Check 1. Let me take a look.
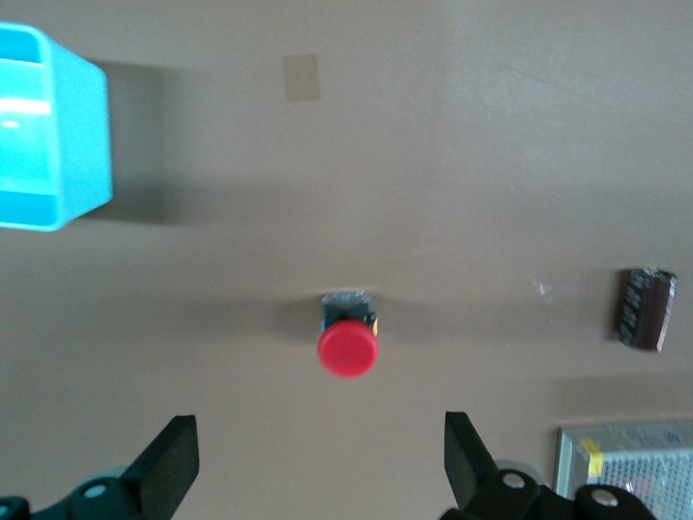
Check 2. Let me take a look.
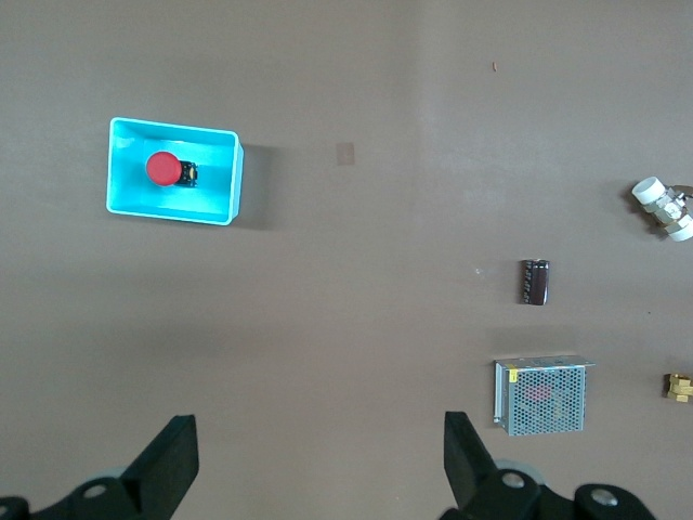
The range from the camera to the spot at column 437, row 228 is 22.8 in.
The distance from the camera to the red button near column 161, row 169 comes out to 18.5 in.
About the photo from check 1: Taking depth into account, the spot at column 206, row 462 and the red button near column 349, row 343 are 8.1 in apart.
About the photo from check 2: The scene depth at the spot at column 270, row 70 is 21.4 in.
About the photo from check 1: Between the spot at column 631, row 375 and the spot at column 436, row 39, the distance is 12.6 in.
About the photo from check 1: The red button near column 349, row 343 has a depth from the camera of 10.4 in.
